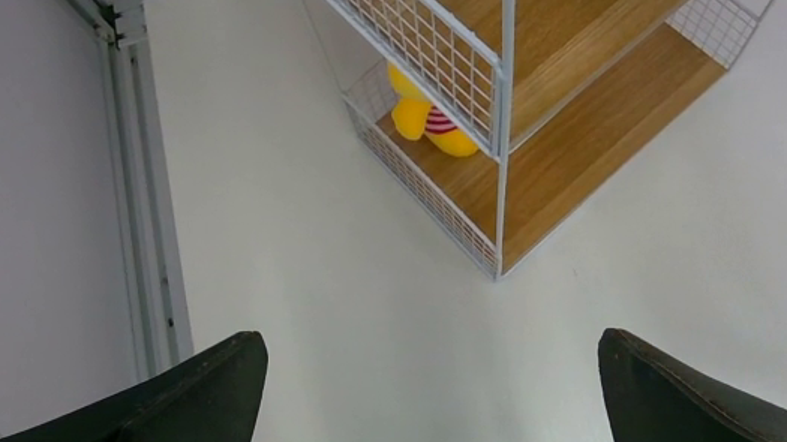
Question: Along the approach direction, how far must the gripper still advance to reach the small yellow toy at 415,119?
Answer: roughly 0.315 meters

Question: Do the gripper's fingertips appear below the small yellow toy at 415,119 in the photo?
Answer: yes

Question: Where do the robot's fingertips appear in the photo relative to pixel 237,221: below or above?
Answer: below

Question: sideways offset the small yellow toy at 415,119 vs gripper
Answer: left by 0.012 meters

